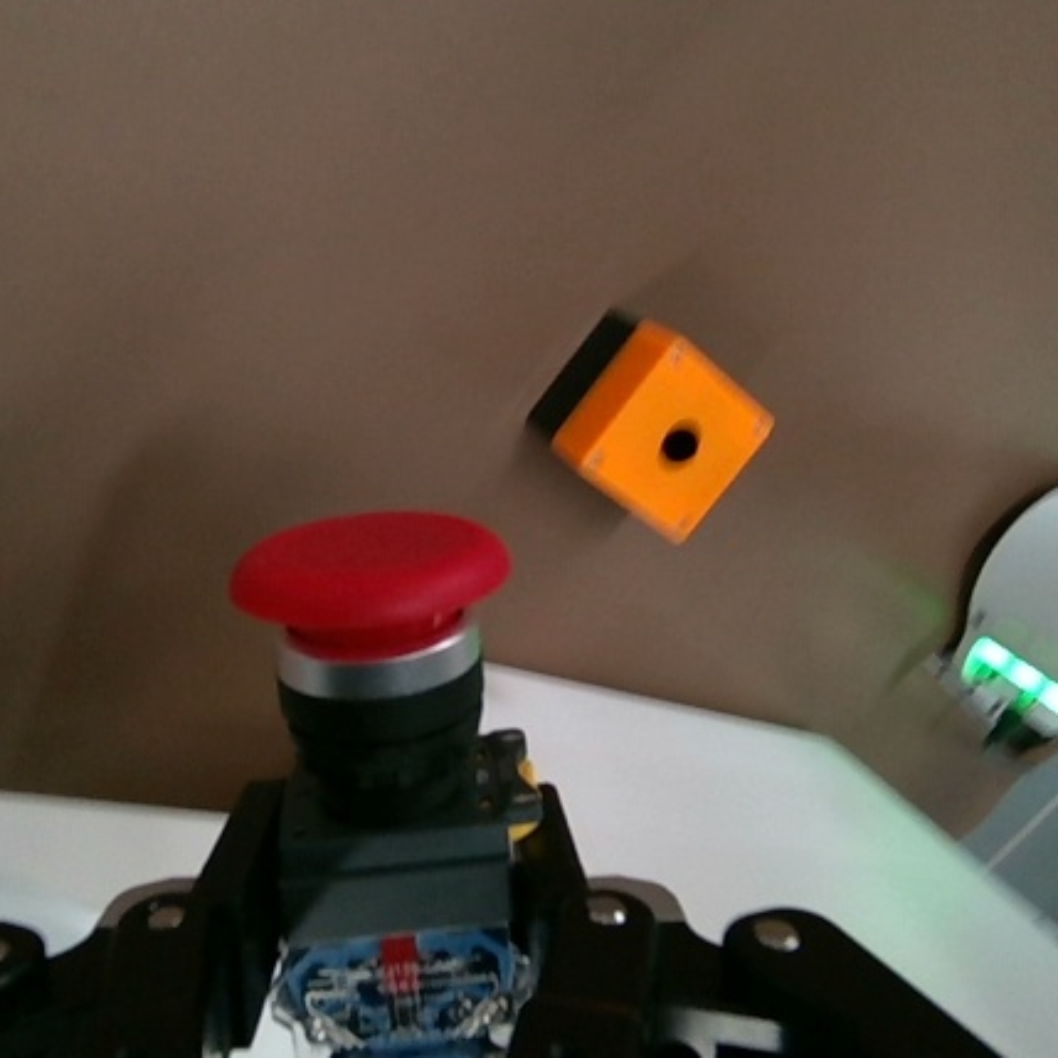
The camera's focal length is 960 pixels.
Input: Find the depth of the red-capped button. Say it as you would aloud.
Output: Five inches
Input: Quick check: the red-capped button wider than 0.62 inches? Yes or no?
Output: Yes
